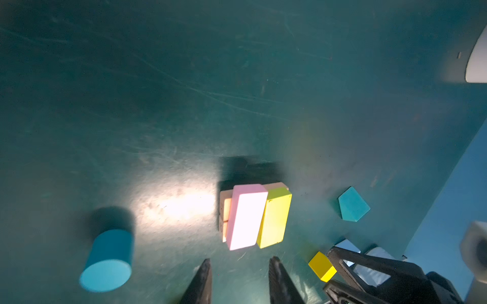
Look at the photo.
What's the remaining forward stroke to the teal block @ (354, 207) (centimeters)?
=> Around 14.4 centimeters forward.
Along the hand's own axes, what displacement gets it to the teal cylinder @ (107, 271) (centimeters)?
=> In the end effector's own frame, reaching the teal cylinder @ (107, 271) takes a move of 9.5 centimeters left, 2.9 centimeters down and 1.9 centimeters forward.
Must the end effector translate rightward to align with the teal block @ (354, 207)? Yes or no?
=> yes
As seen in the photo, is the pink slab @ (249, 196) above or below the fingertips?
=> The pink slab @ (249, 196) appears above the fingertips in the photo.
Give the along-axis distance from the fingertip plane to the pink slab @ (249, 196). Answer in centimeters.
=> I'd say 6.4 centimeters.
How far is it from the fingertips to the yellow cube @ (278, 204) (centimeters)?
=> roughly 8.7 centimeters
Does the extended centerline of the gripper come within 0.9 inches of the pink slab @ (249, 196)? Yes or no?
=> yes
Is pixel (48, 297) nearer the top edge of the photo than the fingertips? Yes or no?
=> No.
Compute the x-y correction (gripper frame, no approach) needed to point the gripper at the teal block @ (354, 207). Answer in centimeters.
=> The in-plane displacement from the gripper axis to the teal block @ (354, 207) amounts to 17.7 centimeters right and 7.7 centimeters down.
